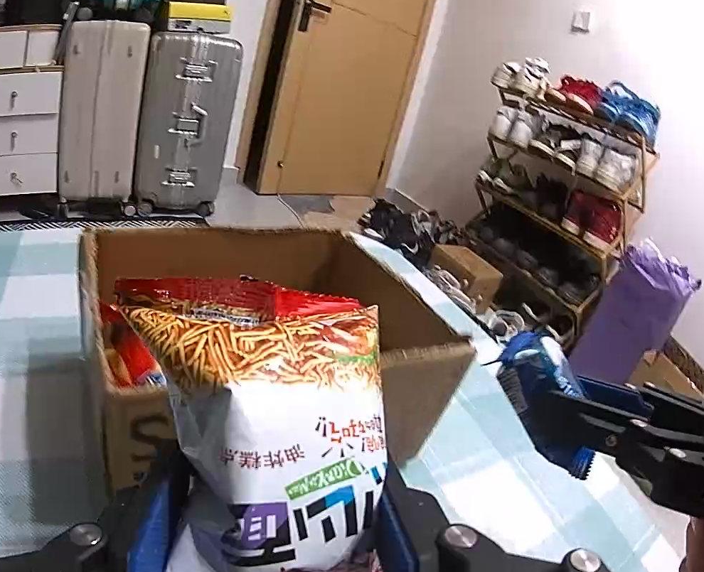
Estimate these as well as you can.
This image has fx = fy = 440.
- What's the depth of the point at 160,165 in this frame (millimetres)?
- 2101 mm
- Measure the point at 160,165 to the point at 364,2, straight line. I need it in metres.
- 1.934 m
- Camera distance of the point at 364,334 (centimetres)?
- 10.9 cm
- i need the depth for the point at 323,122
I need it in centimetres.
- 314.5 cm
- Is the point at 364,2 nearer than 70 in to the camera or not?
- No
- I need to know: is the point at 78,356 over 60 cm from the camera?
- No
